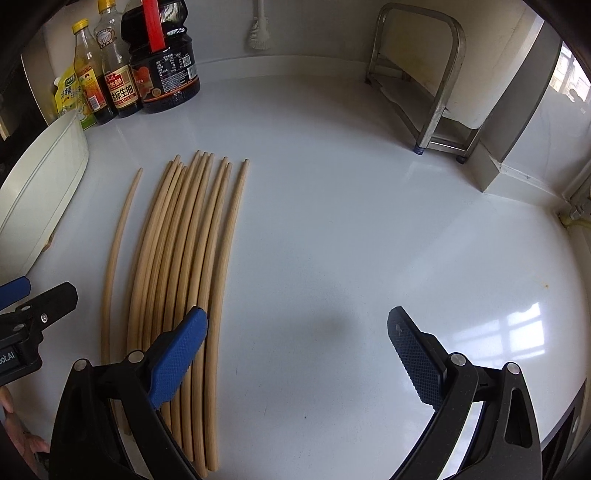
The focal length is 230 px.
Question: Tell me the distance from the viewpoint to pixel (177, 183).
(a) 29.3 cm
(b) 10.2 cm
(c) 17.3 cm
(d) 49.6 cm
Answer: (c) 17.3 cm

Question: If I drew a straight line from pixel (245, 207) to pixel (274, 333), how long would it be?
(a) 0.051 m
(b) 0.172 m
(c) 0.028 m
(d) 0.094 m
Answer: (d) 0.094 m

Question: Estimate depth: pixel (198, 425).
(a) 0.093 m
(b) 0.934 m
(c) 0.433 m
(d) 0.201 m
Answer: (a) 0.093 m

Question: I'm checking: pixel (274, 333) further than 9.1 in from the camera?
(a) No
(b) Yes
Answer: (a) No

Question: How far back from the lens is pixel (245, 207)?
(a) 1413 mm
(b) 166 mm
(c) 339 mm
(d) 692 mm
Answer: (b) 166 mm

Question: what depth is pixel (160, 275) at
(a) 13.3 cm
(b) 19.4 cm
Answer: (a) 13.3 cm

